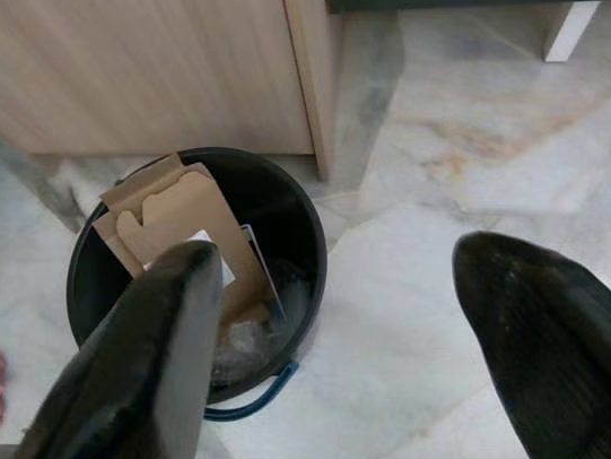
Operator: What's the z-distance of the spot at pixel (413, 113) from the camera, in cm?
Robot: It's about 83.3 centimeters away.
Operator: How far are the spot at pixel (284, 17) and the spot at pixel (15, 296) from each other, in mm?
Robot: Best guess: 689 millimeters.
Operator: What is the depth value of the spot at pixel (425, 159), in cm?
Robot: Estimated at 80.2 centimeters.
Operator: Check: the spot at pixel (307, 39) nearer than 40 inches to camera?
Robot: yes
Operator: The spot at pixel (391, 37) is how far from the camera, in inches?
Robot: Somewhere near 34.8 inches.
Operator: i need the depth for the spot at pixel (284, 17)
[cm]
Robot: 50.4 centimeters or so.
